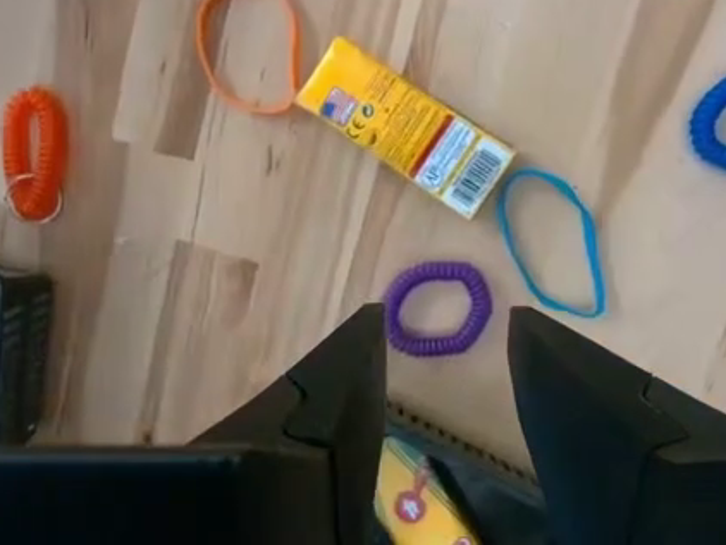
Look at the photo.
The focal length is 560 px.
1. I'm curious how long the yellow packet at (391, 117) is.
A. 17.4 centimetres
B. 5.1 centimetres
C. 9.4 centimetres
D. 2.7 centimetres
C
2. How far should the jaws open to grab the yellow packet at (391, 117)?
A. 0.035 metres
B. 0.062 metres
A
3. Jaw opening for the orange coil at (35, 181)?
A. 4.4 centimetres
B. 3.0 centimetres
B
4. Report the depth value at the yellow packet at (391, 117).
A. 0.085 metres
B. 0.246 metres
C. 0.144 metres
B
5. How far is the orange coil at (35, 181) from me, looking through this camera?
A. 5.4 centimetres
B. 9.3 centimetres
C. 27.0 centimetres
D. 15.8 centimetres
C
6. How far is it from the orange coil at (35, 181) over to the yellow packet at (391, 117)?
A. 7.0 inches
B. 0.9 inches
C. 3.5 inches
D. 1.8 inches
A
